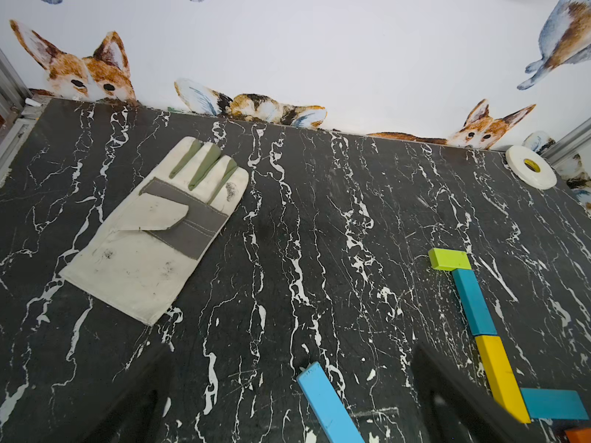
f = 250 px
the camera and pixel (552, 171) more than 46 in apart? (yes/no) No
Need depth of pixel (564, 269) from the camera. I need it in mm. 465
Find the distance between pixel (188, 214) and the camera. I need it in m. 0.346
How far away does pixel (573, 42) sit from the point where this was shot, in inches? 17.2
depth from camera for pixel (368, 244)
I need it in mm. 395
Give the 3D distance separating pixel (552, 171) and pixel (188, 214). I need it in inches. 32.2
